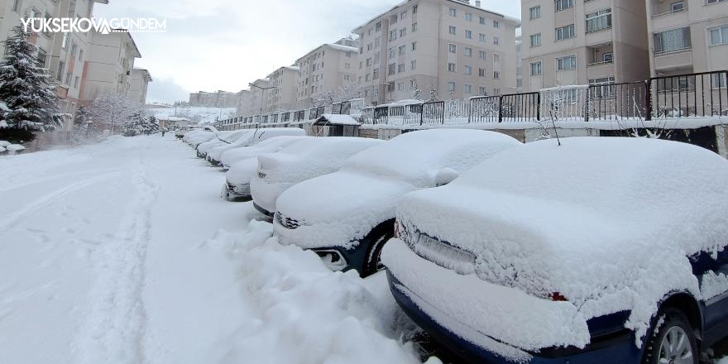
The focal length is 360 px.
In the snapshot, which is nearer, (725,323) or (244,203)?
(725,323)

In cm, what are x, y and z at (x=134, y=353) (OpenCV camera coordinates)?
(-156, 117, 242)

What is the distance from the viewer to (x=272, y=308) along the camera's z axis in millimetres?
2736

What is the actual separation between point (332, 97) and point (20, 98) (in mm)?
37728

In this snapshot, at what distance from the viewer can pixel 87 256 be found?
13.8 ft

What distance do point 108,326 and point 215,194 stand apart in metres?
6.32

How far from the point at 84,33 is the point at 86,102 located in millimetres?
6914

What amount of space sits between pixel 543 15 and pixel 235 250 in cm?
3396

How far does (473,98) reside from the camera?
13195 millimetres

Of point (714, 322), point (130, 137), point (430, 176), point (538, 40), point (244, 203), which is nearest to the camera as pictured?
point (714, 322)

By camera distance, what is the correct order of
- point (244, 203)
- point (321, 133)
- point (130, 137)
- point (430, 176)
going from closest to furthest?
1. point (430, 176)
2. point (244, 203)
3. point (321, 133)
4. point (130, 137)

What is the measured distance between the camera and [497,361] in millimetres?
1824

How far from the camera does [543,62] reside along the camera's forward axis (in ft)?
97.2

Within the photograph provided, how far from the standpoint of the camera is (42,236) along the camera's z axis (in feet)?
16.0

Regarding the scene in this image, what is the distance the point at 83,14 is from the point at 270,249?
4050 centimetres

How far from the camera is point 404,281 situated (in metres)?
2.41

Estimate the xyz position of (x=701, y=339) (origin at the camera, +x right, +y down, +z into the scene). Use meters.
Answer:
(1.98, 0.93, 2.09)

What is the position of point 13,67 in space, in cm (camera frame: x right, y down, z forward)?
(-1712, -560, 1738)

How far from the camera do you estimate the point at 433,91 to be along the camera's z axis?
42.1m

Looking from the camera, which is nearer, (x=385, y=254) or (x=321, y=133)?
(x=385, y=254)

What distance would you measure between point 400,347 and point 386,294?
2.27ft

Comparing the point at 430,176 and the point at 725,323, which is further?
the point at 430,176

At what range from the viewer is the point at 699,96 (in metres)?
18.3
